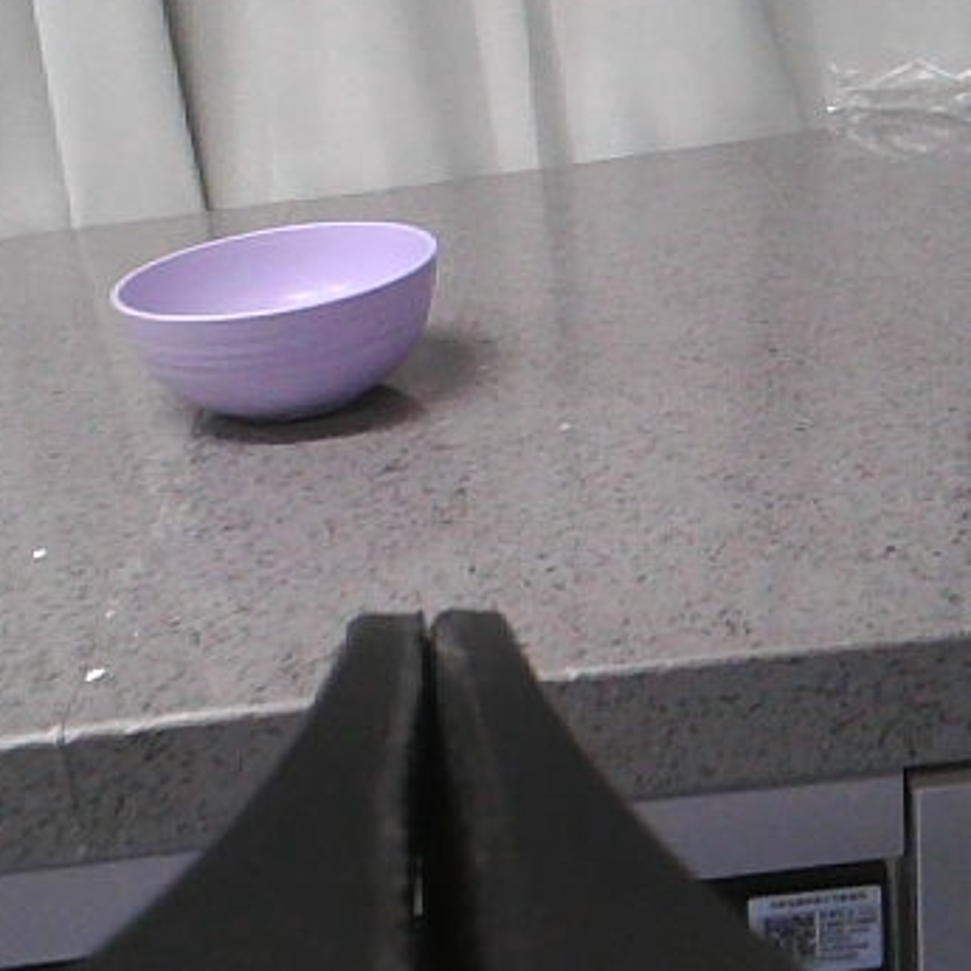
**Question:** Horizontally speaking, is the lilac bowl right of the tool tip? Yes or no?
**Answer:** No.

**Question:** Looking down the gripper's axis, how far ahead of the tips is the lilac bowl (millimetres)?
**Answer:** 380 millimetres.

